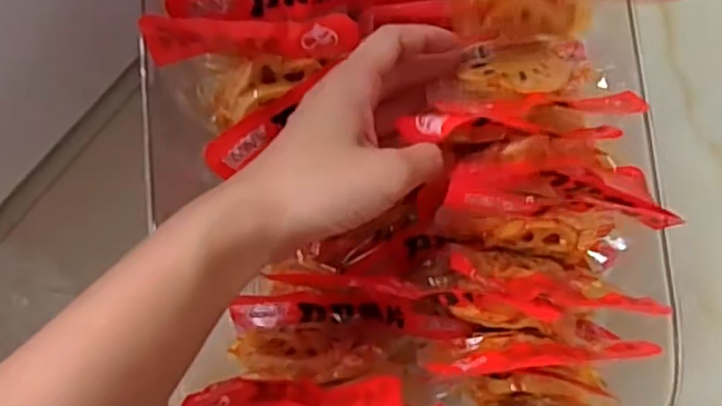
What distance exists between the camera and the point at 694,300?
462 mm

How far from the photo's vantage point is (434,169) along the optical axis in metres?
0.302

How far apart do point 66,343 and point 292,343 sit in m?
0.152

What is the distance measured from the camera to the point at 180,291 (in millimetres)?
248

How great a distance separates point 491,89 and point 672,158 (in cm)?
20.8

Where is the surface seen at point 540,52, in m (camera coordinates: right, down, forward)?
(0.099, -0.083, 0.363)

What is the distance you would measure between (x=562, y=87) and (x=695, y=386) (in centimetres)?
25.9

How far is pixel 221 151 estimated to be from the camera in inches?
14.13

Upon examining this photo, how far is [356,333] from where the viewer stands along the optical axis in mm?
387

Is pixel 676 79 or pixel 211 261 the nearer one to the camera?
pixel 211 261

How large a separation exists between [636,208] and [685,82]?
0.717 ft

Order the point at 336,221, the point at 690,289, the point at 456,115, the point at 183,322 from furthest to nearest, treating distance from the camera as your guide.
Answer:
the point at 690,289 → the point at 456,115 → the point at 336,221 → the point at 183,322

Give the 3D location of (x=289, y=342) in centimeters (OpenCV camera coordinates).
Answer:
(-3.6, 7.3, 36.9)

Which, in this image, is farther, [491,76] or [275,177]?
[491,76]

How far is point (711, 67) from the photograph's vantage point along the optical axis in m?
0.454

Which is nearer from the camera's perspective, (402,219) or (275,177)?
(275,177)

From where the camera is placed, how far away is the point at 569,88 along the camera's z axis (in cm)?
33.9

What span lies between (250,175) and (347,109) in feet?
0.164

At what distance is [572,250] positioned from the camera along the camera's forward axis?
34.4 centimetres

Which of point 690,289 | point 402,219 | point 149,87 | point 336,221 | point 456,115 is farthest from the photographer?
point 690,289

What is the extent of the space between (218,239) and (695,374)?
36.8 cm

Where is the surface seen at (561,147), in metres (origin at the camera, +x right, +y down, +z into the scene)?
(0.101, -0.028, 0.332)

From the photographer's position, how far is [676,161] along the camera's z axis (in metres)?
0.473
